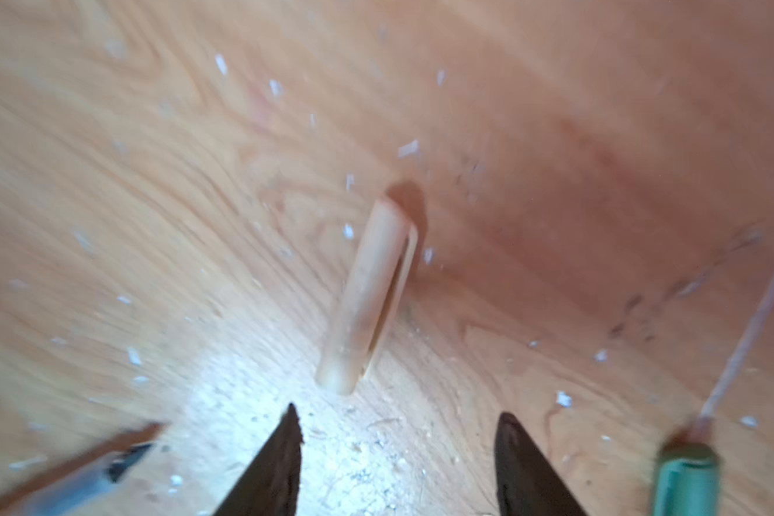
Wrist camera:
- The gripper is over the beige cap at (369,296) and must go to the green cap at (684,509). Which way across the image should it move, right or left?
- right
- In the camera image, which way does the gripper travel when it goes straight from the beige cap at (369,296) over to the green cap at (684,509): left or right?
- right
